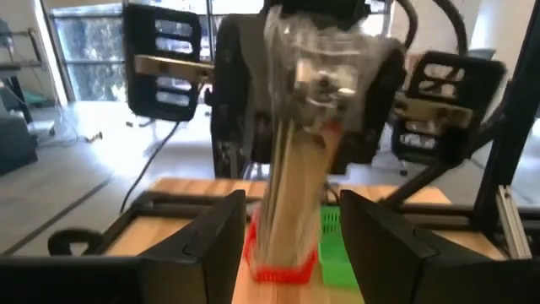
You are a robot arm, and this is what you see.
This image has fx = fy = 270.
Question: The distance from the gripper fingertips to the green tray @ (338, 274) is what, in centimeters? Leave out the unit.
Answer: 35.2

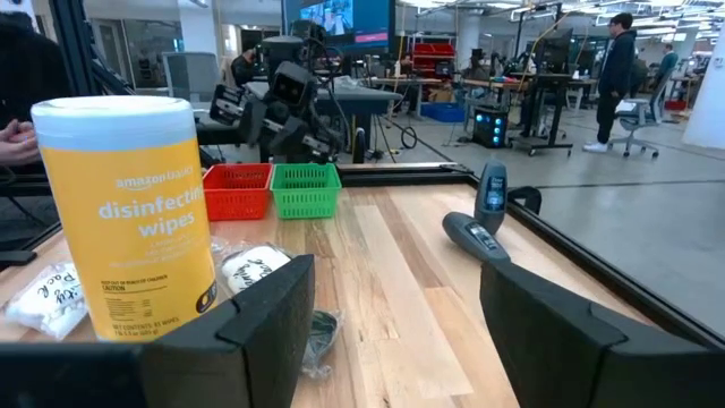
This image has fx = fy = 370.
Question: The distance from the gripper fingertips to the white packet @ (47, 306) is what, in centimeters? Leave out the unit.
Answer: 38.8

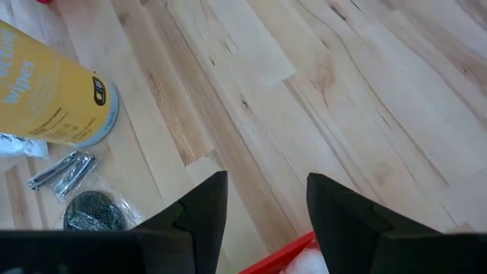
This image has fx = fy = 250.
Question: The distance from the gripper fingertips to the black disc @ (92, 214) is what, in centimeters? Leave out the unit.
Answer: 28.9

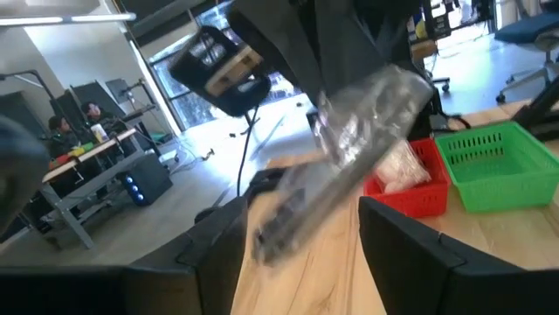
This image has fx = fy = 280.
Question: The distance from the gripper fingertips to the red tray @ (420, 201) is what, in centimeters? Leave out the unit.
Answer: 33.6

